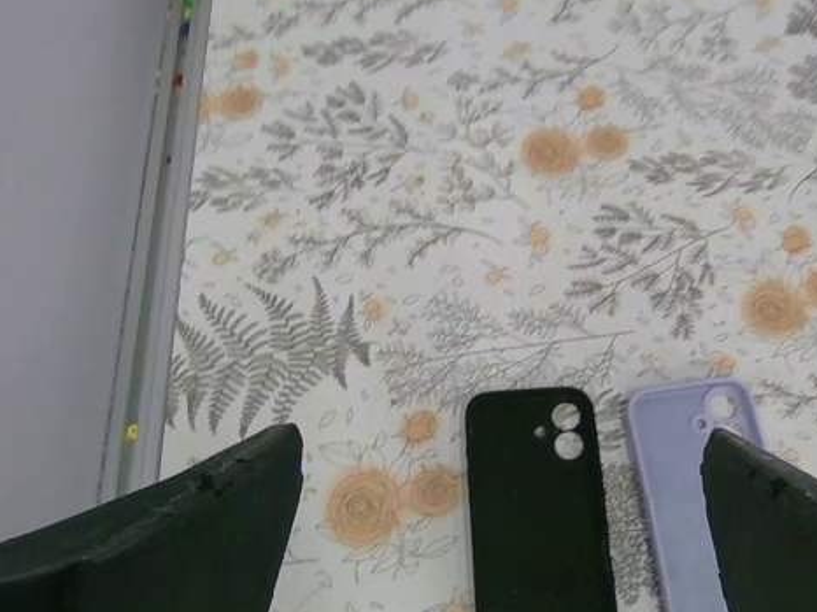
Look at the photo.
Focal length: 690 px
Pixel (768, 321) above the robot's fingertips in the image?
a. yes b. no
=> a
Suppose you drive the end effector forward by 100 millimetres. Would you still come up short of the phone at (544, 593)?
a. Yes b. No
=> b
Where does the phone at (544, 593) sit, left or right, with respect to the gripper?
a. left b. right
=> b
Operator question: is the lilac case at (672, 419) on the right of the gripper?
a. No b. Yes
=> b
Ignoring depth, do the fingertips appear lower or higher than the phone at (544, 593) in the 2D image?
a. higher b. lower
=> a
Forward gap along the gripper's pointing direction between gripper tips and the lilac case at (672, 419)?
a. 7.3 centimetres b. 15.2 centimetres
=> b
